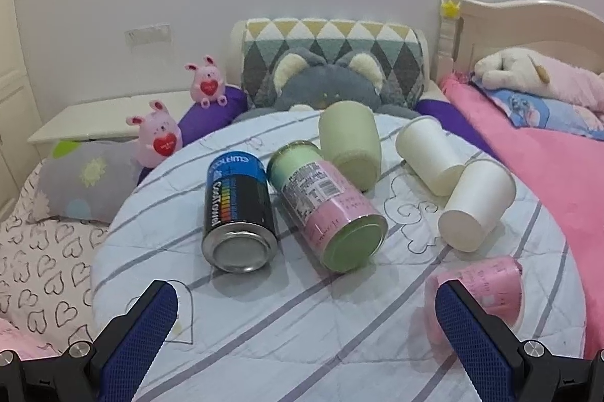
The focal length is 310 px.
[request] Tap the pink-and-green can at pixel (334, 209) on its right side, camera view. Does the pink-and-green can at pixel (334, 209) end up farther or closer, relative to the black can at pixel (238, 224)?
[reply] closer
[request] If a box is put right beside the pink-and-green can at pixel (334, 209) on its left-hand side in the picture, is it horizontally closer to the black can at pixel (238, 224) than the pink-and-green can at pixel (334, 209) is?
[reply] yes
